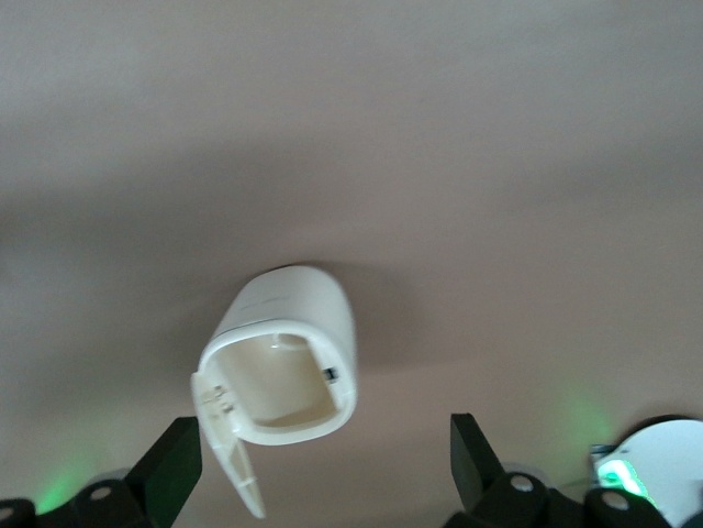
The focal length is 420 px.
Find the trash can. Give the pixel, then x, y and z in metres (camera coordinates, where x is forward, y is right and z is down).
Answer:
(288, 352), at (0.434, -0.070, 0.090)

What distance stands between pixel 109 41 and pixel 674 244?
1.949 feet

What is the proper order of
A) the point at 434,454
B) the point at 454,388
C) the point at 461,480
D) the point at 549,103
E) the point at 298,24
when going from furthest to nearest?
the point at 434,454, the point at 454,388, the point at 549,103, the point at 298,24, the point at 461,480

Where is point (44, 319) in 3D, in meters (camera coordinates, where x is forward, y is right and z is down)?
(0.504, -0.376, 0.066)

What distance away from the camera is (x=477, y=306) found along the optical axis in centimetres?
48.8

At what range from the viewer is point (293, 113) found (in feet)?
1.303

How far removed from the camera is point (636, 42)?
36.6 centimetres

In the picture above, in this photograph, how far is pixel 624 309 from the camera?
1.601ft

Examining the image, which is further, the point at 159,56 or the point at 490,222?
the point at 490,222

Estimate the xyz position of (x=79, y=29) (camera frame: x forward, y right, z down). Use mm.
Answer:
(367, -243, -207)

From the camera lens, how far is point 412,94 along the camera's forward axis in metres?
0.388

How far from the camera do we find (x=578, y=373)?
0.531 m

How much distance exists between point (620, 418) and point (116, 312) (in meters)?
0.660

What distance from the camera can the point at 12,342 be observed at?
0.520 m

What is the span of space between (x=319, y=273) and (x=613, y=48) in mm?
342

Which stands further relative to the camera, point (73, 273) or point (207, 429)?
point (73, 273)

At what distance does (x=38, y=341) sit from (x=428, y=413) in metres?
0.503

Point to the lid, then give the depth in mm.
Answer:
(229,441), 408 mm

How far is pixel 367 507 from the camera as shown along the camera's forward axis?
65.6 cm
